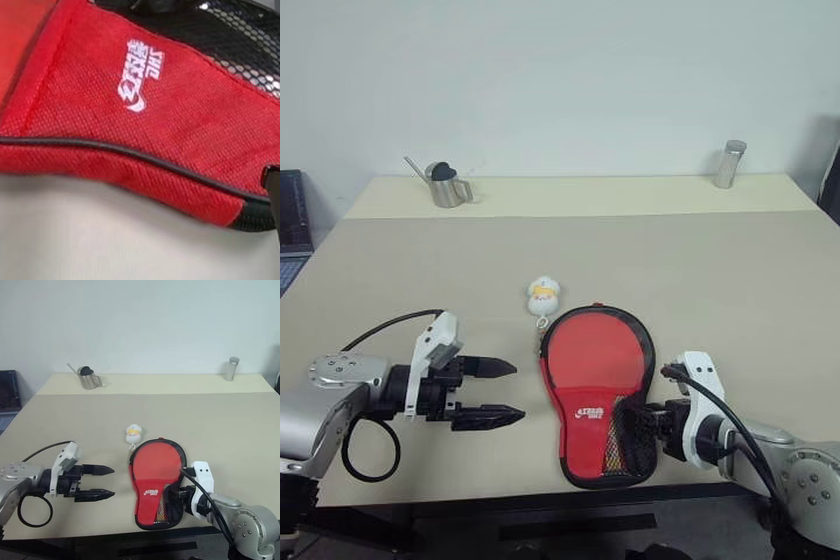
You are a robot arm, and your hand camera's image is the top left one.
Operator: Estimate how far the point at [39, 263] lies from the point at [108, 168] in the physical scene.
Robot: 1.6 inches
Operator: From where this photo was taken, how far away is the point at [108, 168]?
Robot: 7.0 inches
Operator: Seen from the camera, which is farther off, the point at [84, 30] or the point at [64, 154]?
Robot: The point at [84, 30]
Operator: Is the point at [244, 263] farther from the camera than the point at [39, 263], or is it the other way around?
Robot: The point at [244, 263]
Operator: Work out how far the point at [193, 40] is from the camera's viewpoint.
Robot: 8.9 inches
